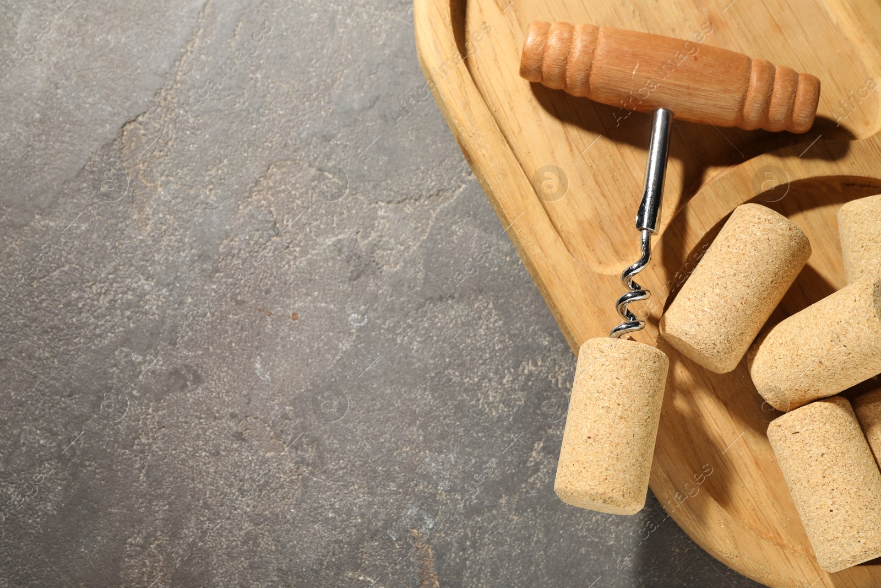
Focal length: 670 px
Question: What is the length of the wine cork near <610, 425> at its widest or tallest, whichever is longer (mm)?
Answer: Tip to tip, the wine cork near <610, 425> measures about 43 millimetres.

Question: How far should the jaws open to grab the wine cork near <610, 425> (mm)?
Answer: The physical width of the wine cork near <610, 425> comes out to 23 millimetres.

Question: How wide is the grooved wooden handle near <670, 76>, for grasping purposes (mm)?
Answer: The breadth of the grooved wooden handle near <670, 76> is about 18 millimetres.

